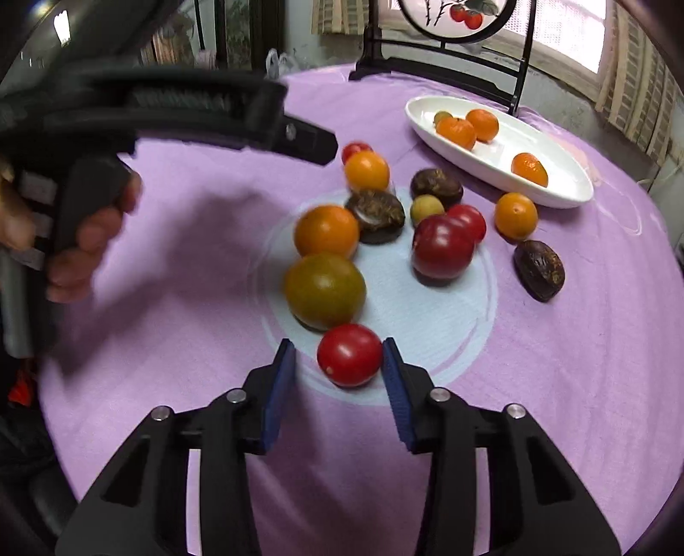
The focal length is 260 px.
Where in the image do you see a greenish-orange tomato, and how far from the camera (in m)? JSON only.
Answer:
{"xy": [325, 291], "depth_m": 0.115}

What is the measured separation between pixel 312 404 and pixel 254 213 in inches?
5.66

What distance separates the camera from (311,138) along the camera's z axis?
0.100 m

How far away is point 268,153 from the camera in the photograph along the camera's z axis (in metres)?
0.246

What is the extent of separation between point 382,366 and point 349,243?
0.222 ft

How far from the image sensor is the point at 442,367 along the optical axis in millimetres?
123

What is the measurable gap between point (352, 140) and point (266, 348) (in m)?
0.233

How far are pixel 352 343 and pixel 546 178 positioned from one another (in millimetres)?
231

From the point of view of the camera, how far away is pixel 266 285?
0.152 m

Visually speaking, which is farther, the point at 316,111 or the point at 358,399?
the point at 316,111

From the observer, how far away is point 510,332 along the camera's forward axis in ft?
0.428

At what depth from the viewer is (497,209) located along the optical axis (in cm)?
17.1

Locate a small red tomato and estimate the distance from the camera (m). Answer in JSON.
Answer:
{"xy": [349, 354], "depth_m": 0.105}

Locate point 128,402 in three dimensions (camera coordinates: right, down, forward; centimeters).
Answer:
(-12.3, 7.2, 10.4)

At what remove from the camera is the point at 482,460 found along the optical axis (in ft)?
0.299

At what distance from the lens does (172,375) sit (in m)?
0.117

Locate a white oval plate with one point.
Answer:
(556, 188)

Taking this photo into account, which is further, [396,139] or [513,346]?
[396,139]

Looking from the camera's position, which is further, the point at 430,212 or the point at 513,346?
the point at 430,212

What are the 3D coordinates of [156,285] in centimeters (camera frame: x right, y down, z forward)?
(-12.8, 0.4, 15.2)
